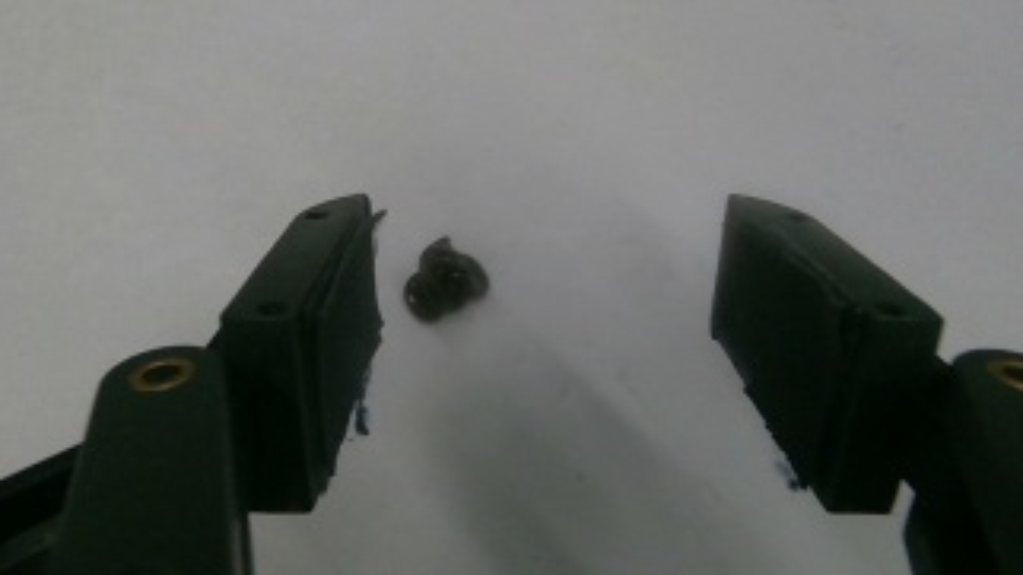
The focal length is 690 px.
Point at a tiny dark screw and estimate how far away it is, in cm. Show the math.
Location: (443, 281)
Endpoints: (404, 298), (477, 261)
Span in pixels = √((477 − 404)² + (298 − 261)²) = 82 px
Real span ≈ 1.6 cm
Distance = focal length × real span ÷ span in pixels = 690 × 1.6 ÷ 82 = 13.5 cm
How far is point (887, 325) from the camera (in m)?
0.070
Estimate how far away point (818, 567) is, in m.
0.117
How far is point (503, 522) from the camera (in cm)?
11.8
